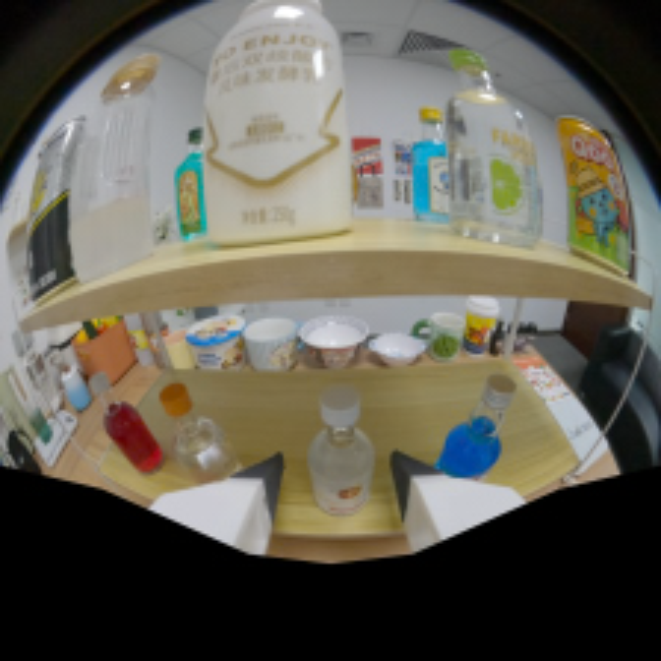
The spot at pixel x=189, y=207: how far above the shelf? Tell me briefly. Its height is 19.6 cm.
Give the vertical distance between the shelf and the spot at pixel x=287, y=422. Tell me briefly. It's 0.0 cm up.
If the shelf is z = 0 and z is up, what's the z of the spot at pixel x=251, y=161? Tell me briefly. It's 19.4 cm up.
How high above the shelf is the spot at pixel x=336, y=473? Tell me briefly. It's 5.8 cm up.
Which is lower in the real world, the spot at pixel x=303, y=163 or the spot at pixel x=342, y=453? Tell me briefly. It's the spot at pixel x=342, y=453.
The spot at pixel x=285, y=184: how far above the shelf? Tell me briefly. It's 18.6 cm up.
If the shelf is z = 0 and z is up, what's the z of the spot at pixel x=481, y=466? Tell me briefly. Its height is 4.9 cm.
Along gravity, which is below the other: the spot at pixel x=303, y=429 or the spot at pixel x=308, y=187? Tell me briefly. It's the spot at pixel x=303, y=429.
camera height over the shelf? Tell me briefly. It's 17.7 cm up.
